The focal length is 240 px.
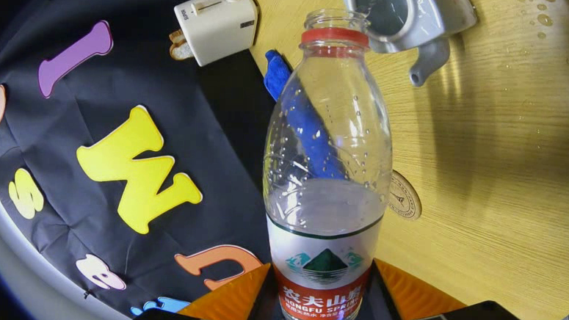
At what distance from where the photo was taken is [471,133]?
147 millimetres

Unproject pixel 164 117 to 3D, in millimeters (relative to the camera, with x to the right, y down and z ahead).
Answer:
(-338, -135, 583)

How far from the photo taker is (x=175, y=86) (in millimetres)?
578

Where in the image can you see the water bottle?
(325, 194)

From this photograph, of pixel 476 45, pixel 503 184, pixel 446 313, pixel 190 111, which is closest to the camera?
pixel 446 313

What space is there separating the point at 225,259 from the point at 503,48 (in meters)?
0.811

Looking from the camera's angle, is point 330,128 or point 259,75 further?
point 259,75

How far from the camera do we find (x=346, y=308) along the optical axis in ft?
0.368

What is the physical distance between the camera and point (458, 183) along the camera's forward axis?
0.186 m

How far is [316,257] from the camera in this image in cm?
9.8

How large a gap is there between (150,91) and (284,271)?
25.88 inches

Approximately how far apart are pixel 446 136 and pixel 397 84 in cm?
8.0

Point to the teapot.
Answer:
[405, 1]

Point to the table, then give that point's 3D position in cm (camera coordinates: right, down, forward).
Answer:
(516, 142), at (16.5, -1.8, 10.7)

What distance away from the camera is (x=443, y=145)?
18.7cm

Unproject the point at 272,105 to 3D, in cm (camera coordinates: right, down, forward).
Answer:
(-3.8, -17.4, 64.4)

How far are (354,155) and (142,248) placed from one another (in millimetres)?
819

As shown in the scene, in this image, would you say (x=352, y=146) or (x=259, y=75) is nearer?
(x=352, y=146)

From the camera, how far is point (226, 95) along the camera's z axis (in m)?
0.614

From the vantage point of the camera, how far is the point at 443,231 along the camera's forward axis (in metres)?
0.237
